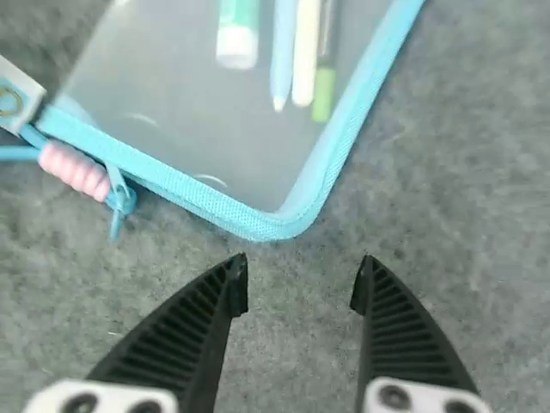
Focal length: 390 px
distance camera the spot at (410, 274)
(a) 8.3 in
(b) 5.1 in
a

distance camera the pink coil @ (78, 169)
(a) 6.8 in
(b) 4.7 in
a

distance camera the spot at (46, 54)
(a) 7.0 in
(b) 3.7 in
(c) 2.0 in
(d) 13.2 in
a

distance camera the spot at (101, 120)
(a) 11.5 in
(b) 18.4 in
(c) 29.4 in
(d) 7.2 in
d

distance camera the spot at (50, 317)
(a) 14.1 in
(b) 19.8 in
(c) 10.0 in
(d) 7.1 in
d

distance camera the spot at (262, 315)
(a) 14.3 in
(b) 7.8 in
b

